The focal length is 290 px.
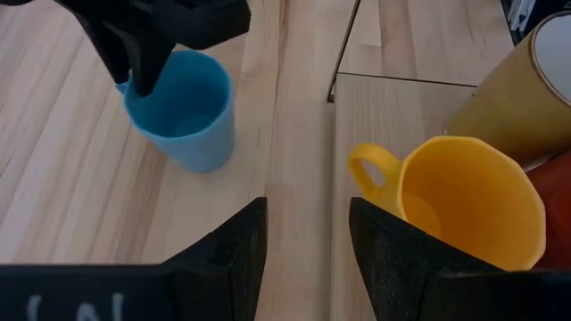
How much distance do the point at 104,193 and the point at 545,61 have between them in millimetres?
387

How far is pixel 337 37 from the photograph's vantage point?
0.396m

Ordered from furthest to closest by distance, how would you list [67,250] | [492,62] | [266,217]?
1. [492,62]
2. [67,250]
3. [266,217]

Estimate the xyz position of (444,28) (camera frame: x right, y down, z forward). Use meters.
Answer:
(0.228, -0.196, 0.416)

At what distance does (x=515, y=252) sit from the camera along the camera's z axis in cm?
16.9

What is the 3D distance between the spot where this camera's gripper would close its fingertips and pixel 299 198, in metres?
0.201

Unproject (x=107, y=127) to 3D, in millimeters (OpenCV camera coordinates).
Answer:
(-204, -41, 325)

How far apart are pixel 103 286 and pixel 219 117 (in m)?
0.202

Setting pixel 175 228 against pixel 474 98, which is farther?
pixel 175 228

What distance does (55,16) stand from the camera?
381 mm

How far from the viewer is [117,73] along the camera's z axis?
0.232m

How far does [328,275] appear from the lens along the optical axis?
0.930ft

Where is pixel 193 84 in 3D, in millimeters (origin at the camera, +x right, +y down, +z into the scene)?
(-91, -76, 277)

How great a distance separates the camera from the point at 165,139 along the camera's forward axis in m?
0.216

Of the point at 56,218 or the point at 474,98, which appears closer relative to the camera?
the point at 474,98

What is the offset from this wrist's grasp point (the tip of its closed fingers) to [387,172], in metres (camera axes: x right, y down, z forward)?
(0.056, -0.013, 0.082)

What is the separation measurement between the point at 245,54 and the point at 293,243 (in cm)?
24.6

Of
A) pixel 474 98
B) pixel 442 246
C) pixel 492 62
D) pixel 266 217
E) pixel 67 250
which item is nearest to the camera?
pixel 442 246

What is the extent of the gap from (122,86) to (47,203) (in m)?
0.159

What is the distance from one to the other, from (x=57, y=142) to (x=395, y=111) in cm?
37.0

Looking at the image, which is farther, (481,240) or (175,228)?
(175,228)

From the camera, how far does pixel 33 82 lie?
34.1 cm

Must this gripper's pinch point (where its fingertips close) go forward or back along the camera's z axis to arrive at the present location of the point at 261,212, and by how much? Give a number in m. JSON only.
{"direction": "back", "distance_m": 0.018}

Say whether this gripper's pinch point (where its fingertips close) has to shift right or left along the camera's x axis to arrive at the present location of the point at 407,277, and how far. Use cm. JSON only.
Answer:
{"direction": "right", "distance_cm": 1.8}

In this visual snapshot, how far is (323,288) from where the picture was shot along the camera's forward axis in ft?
0.915

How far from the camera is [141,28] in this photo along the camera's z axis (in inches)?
7.26

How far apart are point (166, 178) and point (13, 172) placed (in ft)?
0.518
